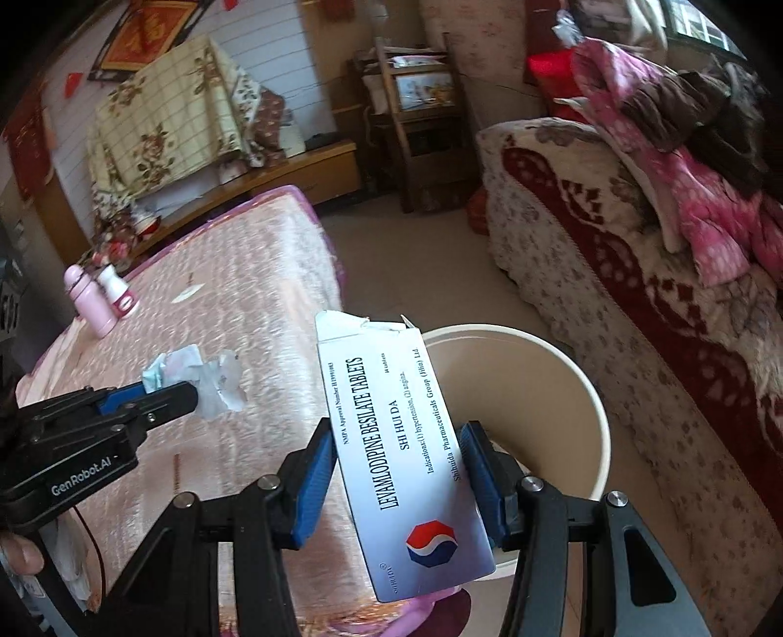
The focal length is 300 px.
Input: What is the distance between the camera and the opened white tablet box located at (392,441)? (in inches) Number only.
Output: 4
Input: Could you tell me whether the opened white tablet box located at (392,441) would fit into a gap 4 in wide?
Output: Yes.
